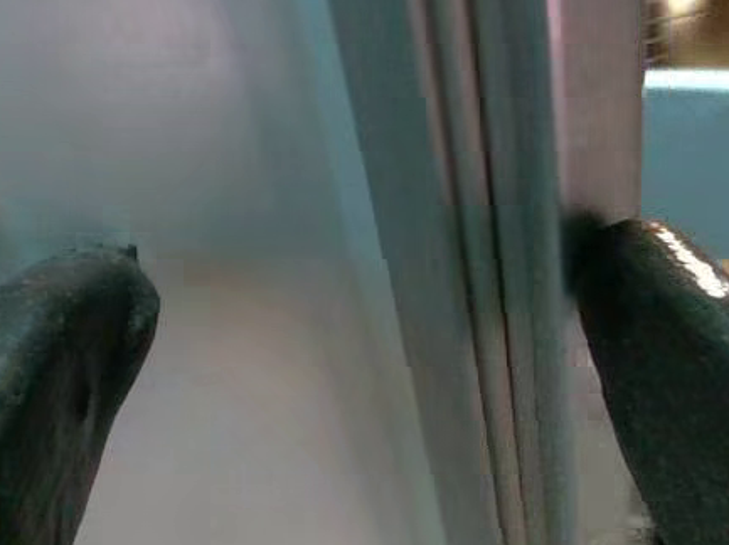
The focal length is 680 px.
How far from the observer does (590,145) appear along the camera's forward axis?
0.09 meters

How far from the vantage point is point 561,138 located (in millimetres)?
85

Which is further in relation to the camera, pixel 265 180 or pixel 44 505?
pixel 265 180

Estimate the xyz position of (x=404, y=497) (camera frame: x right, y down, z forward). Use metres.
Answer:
(0.007, 0.041, 0.128)

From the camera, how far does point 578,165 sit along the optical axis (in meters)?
0.09

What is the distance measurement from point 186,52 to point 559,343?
0.07 metres

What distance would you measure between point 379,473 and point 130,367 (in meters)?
0.06

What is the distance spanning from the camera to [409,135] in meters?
0.08

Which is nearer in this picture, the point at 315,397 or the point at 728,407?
the point at 728,407

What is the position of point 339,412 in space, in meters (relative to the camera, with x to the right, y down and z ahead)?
(-0.005, 0.025, 0.122)

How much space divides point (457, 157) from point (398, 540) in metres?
0.09

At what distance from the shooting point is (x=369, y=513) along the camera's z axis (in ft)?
0.45

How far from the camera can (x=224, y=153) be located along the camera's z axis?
4.00 inches

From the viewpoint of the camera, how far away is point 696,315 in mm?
74

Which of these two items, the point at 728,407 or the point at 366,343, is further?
the point at 366,343

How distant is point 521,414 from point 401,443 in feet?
0.07

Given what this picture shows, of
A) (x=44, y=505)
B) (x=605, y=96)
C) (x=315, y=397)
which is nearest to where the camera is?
(x=44, y=505)

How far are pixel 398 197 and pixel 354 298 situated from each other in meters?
0.02

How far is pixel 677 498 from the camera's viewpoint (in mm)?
78

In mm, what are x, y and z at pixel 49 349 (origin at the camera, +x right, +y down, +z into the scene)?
(-31, 7, 64)

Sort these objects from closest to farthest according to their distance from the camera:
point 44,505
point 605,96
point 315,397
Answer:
point 44,505, point 605,96, point 315,397

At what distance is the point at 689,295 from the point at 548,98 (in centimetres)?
2.7

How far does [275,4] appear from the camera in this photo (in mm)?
81
